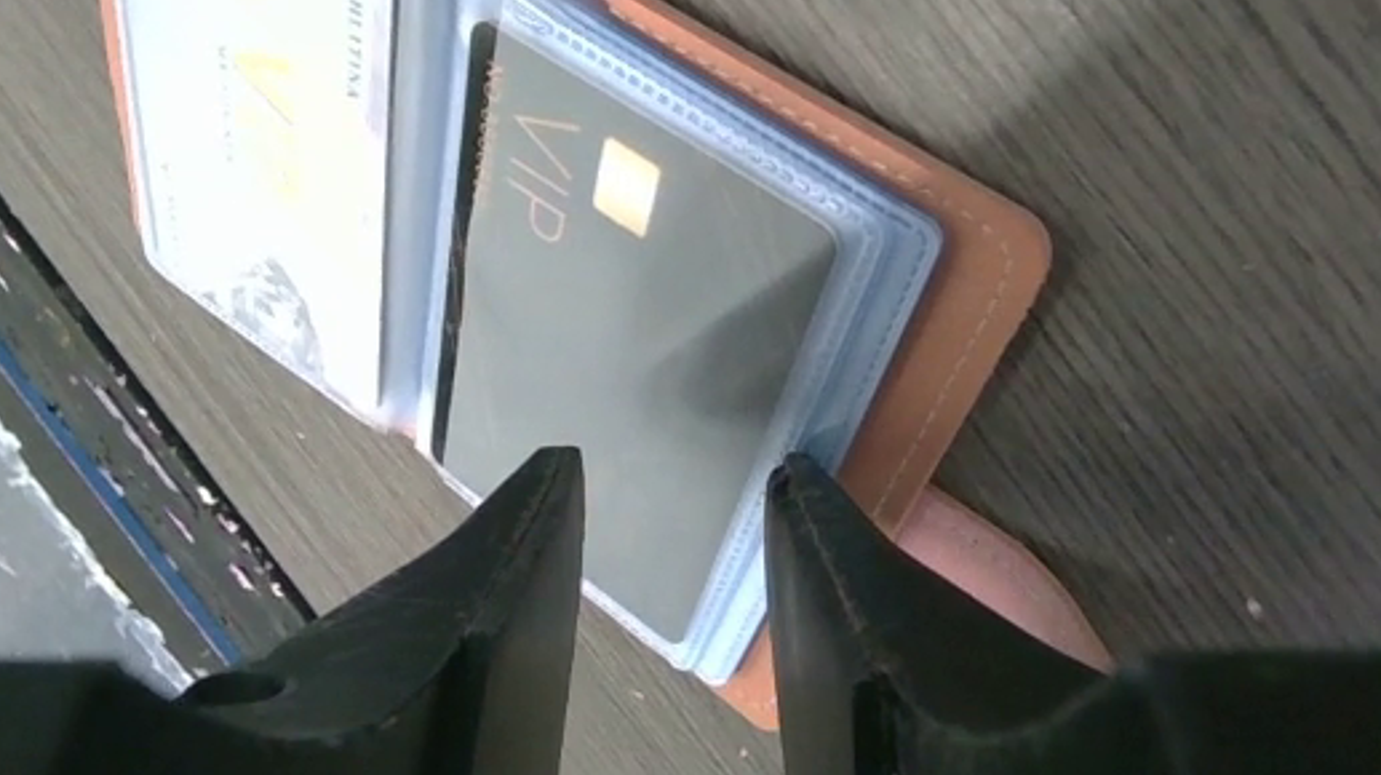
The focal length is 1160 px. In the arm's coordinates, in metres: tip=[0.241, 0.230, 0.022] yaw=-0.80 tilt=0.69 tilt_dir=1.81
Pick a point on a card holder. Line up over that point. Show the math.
Card holder: pixel (989, 247)
Going straight down, the gripper lands at: (698, 448)
Gap right in the image ~ 0.033 m
Gap up in the image ~ 0.039 m
Image right, in the arm's axes = (cos(yaw), sin(yaw)) = (cos(-0.80), sin(-0.80)) = (0.697, -0.717)
Image up, in the arm's axes = (-sin(yaw), cos(yaw)) = (0.717, 0.697)
Move = gap right * image right + gap up * image up = 0.033 * (0.697, -0.717) + 0.039 * (0.717, 0.697) = (0.051, 0.004) m
Target = tip + move = (0.241, 0.230) + (0.051, 0.004) = (0.292, 0.234) m
Length of the move = sqrt(0.051**2 + 0.004**2) = 0.051 m
Lined up before moving (within 0.02 m)? 0.051 >= 0.02, so no
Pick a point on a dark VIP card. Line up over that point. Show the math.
Dark VIP card: pixel (639, 295)
Going straight down, the gripper lands at: (698, 448)
Gap right in the image ~ -0.009 m
Gap up in the image ~ 0.021 m
Image right, in the arm's axes = (cos(yaw), sin(yaw)) = (cos(-0.80), sin(-0.80)) = (0.697, -0.717)
Image up, in the arm's axes = (-sin(yaw), cos(yaw)) = (0.717, 0.697)
Move = gap right * image right + gap up * image up = -0.009 * (0.697, -0.717) + 0.021 * (0.717, 0.697) = (0.009, 0.021) m
Target = tip + move = (0.241, 0.230) + (0.009, 0.021) = (0.250, 0.251) m
Length of the move = sqrt(0.009**2 + 0.021**2) = 0.023 m
Lined up before moving (within 0.02 m)? 0.023 >= 0.02, so no
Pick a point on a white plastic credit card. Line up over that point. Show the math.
White plastic credit card: pixel (255, 110)
Going straight down, the gripper lands at: (698, 448)
Gap right in the image ~ -0.078 m
Gap up in the image ~ 0.032 m
Image right, in the arm's axes = (cos(yaw), sin(yaw)) = (cos(-0.80), sin(-0.80)) = (0.697, -0.717)
Image up, in the arm's axes = (-sin(yaw), cos(yaw)) = (0.717, 0.697)
Move = gap right * image right + gap up * image up = -0.078 * (0.697, -0.717) + 0.032 * (0.717, 0.697) = (-0.031, 0.078) m
Target = tip + move = (0.241, 0.230) + (-0.031, 0.078) = (0.210, 0.308) m
Length of the move = sqrt((-0.031)**2 + 0.078**2) = 0.084 m
Lined up before moving (within 0.02 m)? 0.084 >= 0.02, so no
